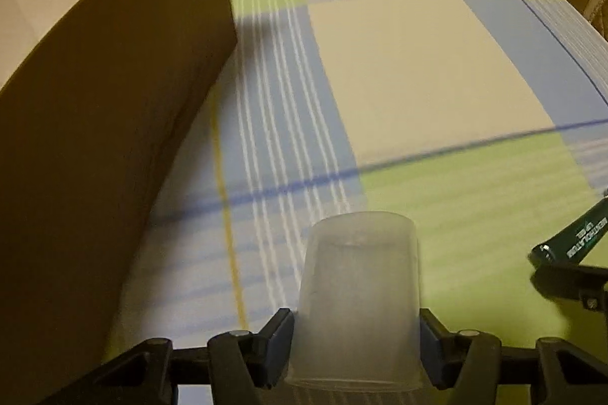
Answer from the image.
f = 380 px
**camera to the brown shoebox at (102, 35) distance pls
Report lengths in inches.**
4.4 in

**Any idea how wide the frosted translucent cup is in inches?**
1.8 in

